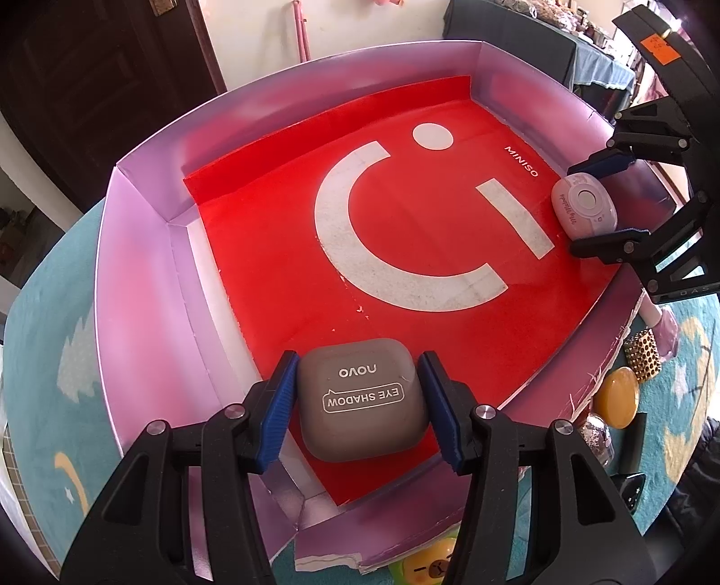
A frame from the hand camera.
What is the distance between the camera and the spot at (275, 377)?
Somewhere near 9.4 cm.

Find the distance between the spot at (358, 358) and the spot at (275, 377).
I'd say 3.2 cm.

Tell me the distance between the spot at (307, 173) and the spot at (180, 321).
They're about 12.1 cm apart.

Guess how far the spot at (358, 358) is from the lens.
10.3 cm or so.

Depth estimate for the spot at (180, 321), please.
It's 12.7 cm away.

How far is the spot at (307, 173) beyond the spot at (432, 273) as seen from the camera?
2.9 cm behind.

